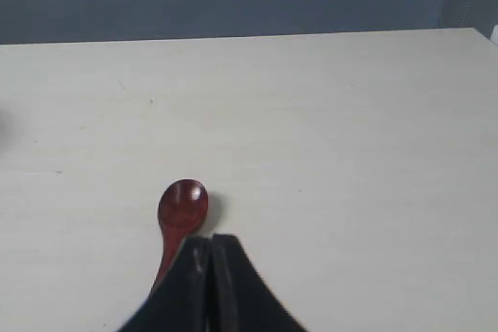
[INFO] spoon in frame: Yes
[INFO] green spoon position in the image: Not found
